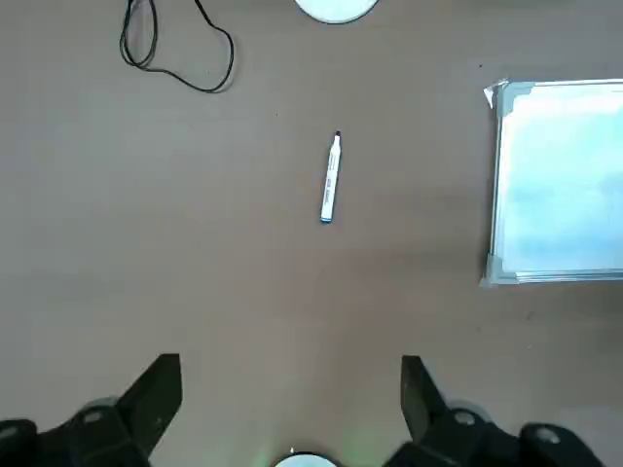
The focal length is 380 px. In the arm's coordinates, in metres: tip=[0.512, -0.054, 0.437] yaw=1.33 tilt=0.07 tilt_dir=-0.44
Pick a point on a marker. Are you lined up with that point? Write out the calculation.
Marker: at (332, 180)
Going straight down, the gripper lands at: (316, 217)
Offset right in the picture: about 0.024 m
Offset up in the picture: about 0.056 m
Picture right, in the arm's axes = (cos(yaw), sin(yaw)) = (cos(1.33), sin(1.33)) = (0.238, 0.971)
Picture up, in the arm's axes = (-sin(yaw), cos(yaw)) = (-0.971, 0.238)
Move = offset right * picture right + offset up * picture up = 0.024 * (0.238, 0.971) + 0.056 * (-0.971, 0.238) = (-0.049, 0.037) m
Target = tip + move = (0.512, -0.054) + (-0.049, 0.037) = (0.463, -0.017) m
Length of the move = sqrt((-0.049)^2 + 0.037^2) = 0.061 m
Lined up (within 0.02 m)? 0.061 >= 0.02, so no
